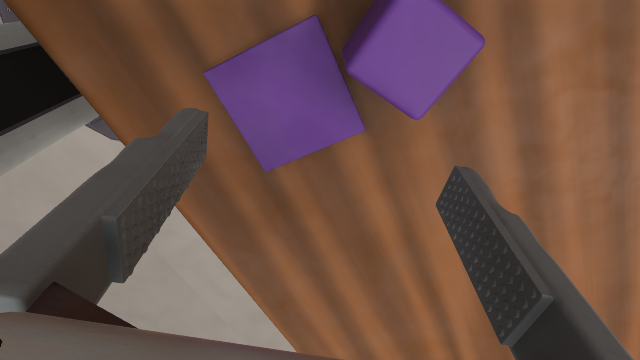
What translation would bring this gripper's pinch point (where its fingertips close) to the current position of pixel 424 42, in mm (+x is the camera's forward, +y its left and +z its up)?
(13, -45, 57)

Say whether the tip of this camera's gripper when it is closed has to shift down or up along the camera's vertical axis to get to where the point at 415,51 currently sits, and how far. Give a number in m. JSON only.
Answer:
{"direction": "up", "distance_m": 0.053}

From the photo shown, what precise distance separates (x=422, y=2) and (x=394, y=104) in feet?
0.156

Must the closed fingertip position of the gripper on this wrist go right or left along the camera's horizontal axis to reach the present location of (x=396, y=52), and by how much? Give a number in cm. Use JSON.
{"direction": "right", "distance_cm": 3.2}

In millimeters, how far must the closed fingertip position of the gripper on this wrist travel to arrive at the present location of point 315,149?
95

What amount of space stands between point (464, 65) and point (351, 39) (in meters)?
0.064

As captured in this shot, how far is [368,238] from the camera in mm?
285

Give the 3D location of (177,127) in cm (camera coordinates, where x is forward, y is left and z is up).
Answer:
(11.7, 4.9, 1.8)

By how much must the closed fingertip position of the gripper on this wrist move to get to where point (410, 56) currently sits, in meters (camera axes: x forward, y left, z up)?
(0.016, -0.039, 0.051)

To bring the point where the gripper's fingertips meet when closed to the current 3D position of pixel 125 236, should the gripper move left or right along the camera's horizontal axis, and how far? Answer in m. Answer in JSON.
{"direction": "left", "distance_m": 0.051}

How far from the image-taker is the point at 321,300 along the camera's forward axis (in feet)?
1.069

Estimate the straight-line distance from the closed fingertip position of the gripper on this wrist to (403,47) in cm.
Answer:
6.6

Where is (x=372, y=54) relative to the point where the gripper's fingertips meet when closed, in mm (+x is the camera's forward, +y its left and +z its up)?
(16, -21, 52)

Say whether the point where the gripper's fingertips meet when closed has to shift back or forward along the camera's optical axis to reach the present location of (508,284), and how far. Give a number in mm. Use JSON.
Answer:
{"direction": "back", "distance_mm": 47}

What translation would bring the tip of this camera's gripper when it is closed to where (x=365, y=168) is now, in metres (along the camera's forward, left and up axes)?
(0.105, -0.029, 0.001)

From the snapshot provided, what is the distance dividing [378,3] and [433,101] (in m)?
0.058

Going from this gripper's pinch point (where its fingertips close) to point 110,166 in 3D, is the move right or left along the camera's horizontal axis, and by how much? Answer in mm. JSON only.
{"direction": "left", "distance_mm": 61}

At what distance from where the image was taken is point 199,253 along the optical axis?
54.13 inches

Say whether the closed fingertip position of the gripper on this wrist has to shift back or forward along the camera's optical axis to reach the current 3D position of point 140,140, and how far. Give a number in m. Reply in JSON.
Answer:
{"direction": "back", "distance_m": 0.042}

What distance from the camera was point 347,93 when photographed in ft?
0.718
